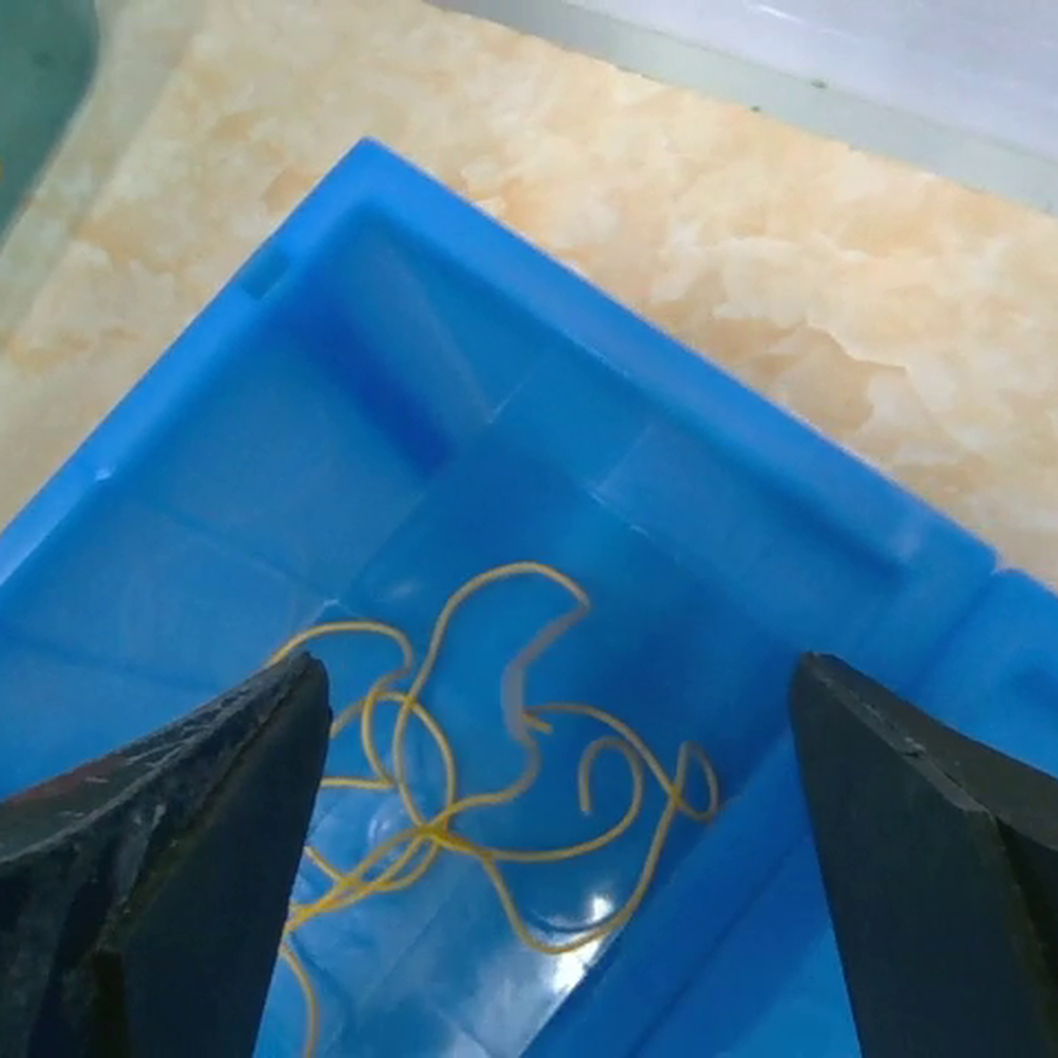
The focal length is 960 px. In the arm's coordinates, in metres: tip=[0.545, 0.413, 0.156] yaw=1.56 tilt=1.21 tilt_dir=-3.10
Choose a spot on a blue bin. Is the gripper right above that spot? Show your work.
Blue bin: at (889, 552)
Spot straight below the gripper: (634, 756)
Gap right in the picture ≈ 0.054 m
Gap up in the picture ≈ 0.021 m
Picture right, in the arm's axes = (cos(yaw), sin(yaw)) = (cos(1.56), sin(1.56)) = (0.011, 1.000)
Picture up, in the arm's axes = (-sin(yaw), cos(yaw)) = (-1.000, 0.011)
Move = gap right × picture right + gap up × picture up = 0.054 × (0.011, 1.000) + 0.021 × (-1.000, 0.011) = (-0.020, 0.054) m
New position = tip + move = (0.545, 0.413) + (-0.020, 0.054) = (0.525, 0.467) m
Length of the move = √((-0.020)² + 0.054²) = 0.058 m
Lined up (within 0.02 m)? 0.058 ≥ 0.02, so no
